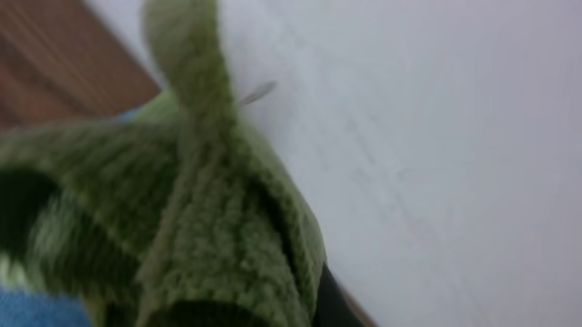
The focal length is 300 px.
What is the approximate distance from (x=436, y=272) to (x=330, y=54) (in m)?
0.296

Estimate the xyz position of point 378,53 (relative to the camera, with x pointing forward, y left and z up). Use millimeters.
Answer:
(246, -71, 93)

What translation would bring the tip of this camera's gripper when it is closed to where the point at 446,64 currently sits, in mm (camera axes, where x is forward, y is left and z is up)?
(135, -121, 112)

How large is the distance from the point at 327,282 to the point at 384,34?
0.221 meters

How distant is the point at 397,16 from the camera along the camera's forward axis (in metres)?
0.225

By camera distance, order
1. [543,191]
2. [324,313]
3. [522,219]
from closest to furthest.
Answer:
[324,313], [543,191], [522,219]

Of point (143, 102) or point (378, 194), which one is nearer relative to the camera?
point (143, 102)

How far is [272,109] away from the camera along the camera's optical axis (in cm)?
32.3

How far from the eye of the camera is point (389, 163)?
11.92 inches

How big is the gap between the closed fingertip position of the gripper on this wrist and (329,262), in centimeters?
37.8

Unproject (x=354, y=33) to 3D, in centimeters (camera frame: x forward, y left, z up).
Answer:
(24.4, -5.0, 10.9)

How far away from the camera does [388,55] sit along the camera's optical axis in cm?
24.4

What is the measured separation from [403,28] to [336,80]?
71 mm

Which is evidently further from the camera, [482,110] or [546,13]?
[482,110]

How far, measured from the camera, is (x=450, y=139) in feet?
0.864

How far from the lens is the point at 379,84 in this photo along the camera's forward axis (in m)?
0.261

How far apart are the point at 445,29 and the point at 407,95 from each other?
5.8 centimetres

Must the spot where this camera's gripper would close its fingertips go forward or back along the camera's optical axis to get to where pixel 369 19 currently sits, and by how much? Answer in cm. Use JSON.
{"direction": "forward", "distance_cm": 13.8}

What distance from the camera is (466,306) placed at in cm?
38.3

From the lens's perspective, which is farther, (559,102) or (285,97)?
(285,97)

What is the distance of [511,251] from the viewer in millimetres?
305

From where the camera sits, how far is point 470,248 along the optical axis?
1.065ft

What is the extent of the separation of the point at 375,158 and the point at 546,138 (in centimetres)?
13.9

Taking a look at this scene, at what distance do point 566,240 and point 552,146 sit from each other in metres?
0.107

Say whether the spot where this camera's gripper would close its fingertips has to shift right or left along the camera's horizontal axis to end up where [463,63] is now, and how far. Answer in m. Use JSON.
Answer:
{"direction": "right", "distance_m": 0.131}

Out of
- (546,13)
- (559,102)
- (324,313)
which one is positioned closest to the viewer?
(324,313)

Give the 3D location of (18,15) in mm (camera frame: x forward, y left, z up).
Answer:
(237, 222, 120)
